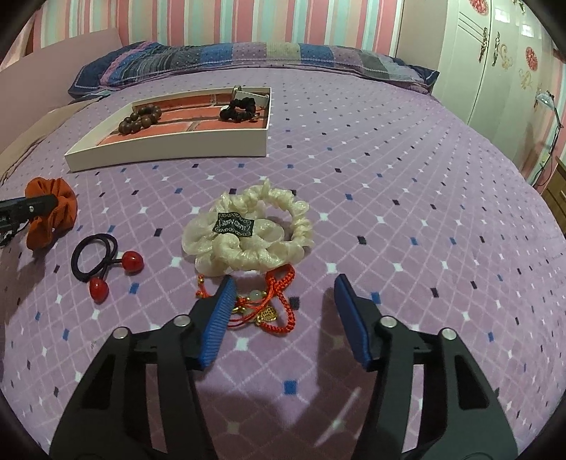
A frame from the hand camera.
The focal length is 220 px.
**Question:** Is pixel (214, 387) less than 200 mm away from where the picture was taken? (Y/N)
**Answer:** Y

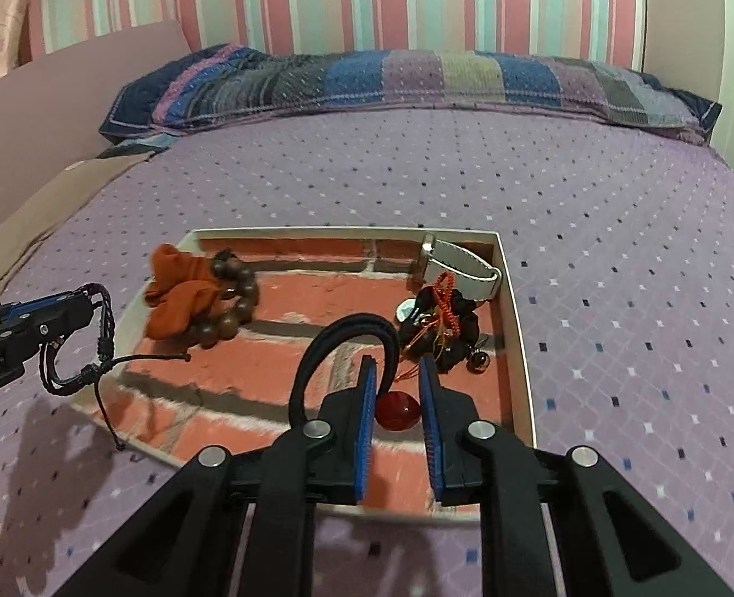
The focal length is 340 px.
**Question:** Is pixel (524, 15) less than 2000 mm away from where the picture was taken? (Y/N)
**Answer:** Y

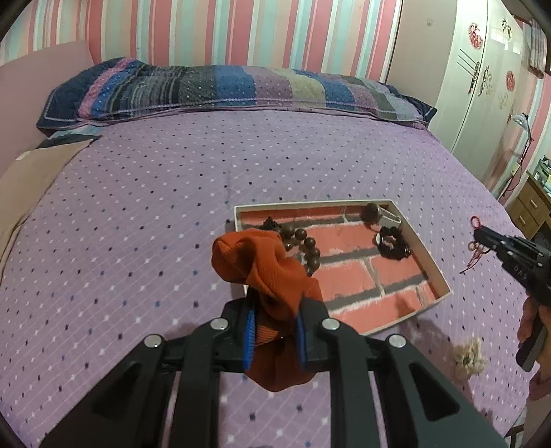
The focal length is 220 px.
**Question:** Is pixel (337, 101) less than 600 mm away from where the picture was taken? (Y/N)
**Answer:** N

